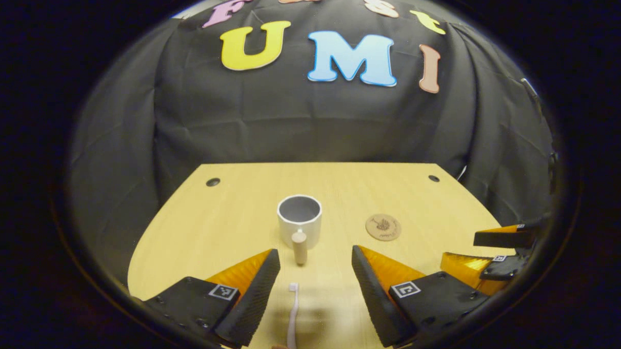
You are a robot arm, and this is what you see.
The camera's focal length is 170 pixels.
Query: I want to know how far the surface at (396, 219) is from the camera. (Unit: cm)
Result: 32.1
Query: depth of the surface at (268, 150)
(Unit: cm)
Result: 68.8
Query: Is the surface at (351, 62) or the surface at (222, 289) the nearer one?
Result: surface at (222, 289)
Query: Can you tell how much farther the camera is from the surface at (213, 220) than from the surface at (191, 238)? (Unit: cm)
Result: 5.5
Query: distance from the surface at (222, 289) to the surface at (213, 220)? (Unit: cm)
Result: 29.7
Query: Camera-to-surface at (233, 270) range? (Unit: cm)
Result: 9.1
